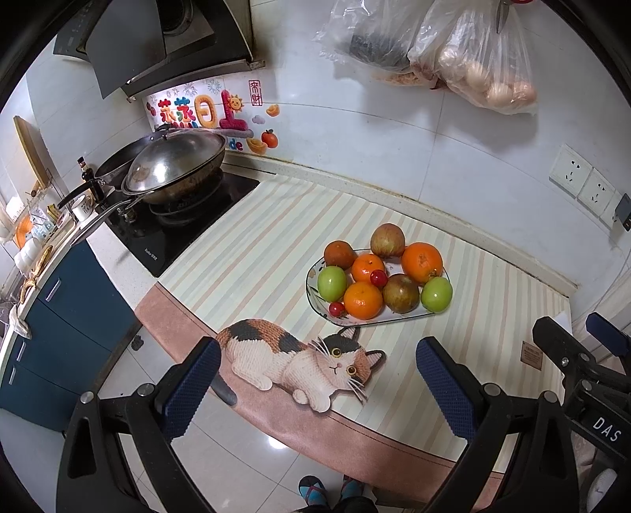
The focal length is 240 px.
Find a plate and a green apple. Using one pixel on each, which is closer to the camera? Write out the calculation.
Plate: at (393, 264), depth ≈ 47.6 cm
Green apple: at (331, 280), depth ≈ 40.1 cm
Depths: 40.1 < 47.6
Closer: green apple
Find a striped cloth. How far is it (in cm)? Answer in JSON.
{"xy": [248, 266], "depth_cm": 49.4}
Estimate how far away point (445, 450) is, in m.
0.262
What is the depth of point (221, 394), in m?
0.336
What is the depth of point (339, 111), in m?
0.471
